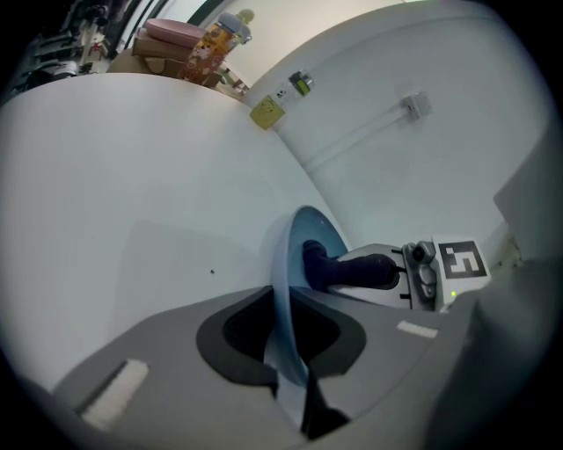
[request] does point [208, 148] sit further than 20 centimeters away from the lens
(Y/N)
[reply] N
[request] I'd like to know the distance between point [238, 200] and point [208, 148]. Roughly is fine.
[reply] 8 centimeters
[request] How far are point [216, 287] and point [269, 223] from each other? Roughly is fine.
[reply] 10 centimeters
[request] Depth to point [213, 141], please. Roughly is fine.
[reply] 15 centimeters
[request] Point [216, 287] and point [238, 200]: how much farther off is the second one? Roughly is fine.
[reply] 6 centimeters
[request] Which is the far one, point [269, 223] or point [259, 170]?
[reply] point [259, 170]
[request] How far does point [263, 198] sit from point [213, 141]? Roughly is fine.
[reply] 10 centimeters
